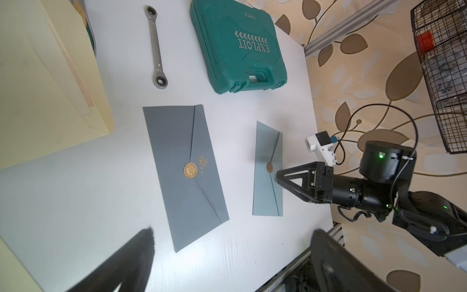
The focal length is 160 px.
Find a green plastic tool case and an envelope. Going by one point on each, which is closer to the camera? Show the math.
Green plastic tool case: at (236, 31), depth ≈ 35.0 cm
Envelope: at (177, 126), depth ≈ 28.9 cm
Compare the depths: 28.9 < 35.0
Answer: envelope
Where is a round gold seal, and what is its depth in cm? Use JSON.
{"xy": [190, 169], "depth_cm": 29.0}
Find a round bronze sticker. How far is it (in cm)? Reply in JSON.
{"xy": [270, 167], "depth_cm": 43.0}
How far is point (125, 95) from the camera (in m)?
0.245
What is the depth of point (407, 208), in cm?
28.0
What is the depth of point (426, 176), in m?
0.496
